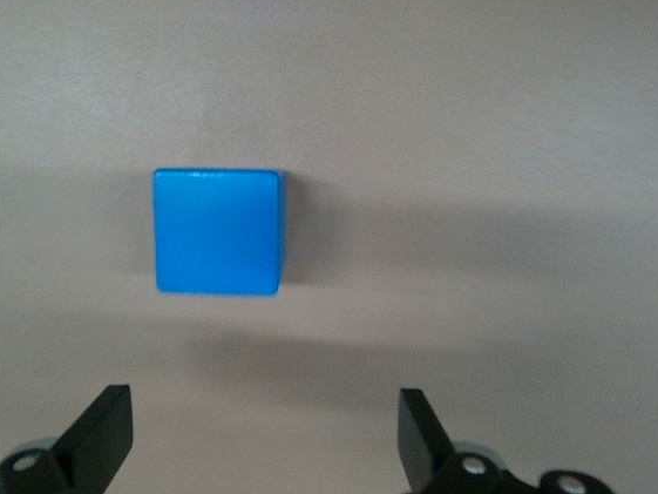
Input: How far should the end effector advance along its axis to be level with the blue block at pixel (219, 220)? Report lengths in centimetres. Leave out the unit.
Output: 1.5
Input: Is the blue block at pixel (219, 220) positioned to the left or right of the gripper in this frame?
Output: left
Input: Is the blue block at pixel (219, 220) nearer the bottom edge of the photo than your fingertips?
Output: no
